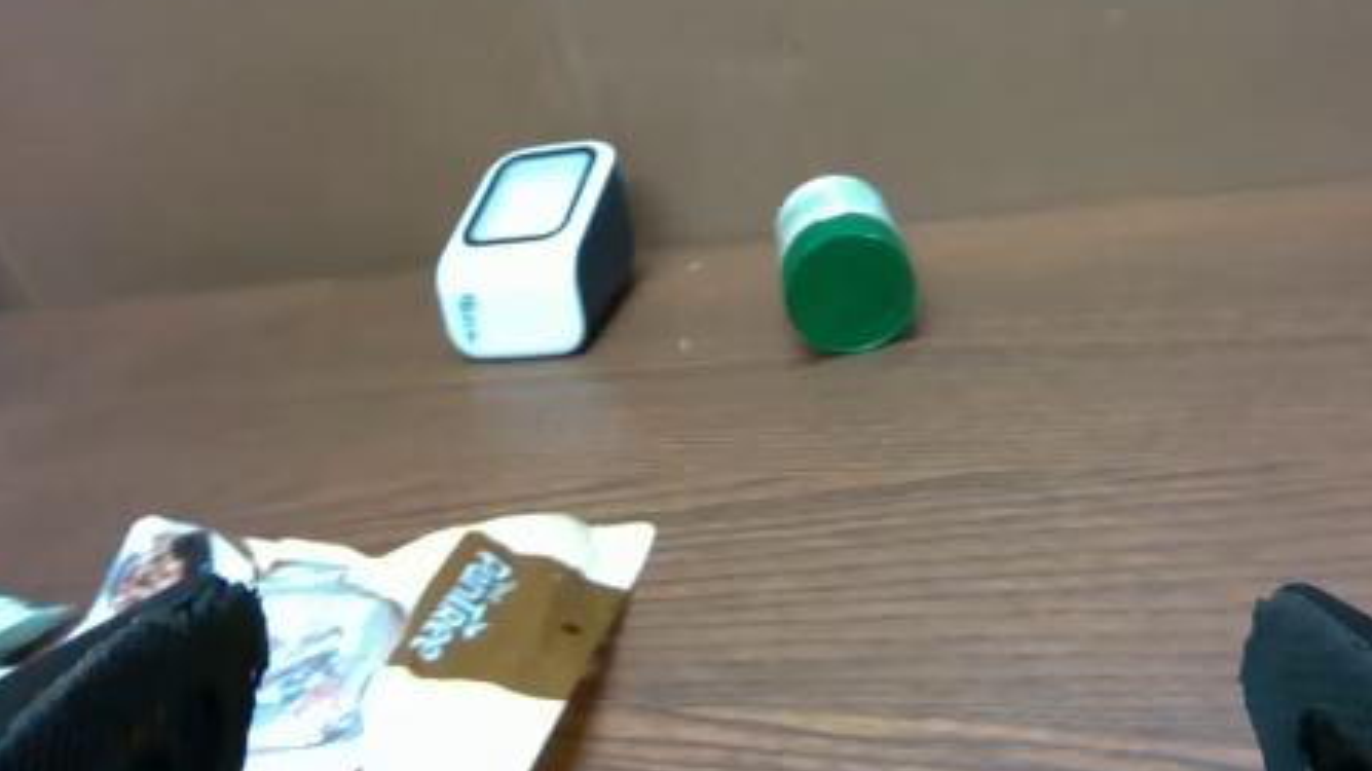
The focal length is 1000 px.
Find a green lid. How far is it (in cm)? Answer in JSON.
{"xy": [849, 269], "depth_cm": 48.9}
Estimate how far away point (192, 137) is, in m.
0.78
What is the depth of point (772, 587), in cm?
36.9
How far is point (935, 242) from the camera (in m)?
0.61
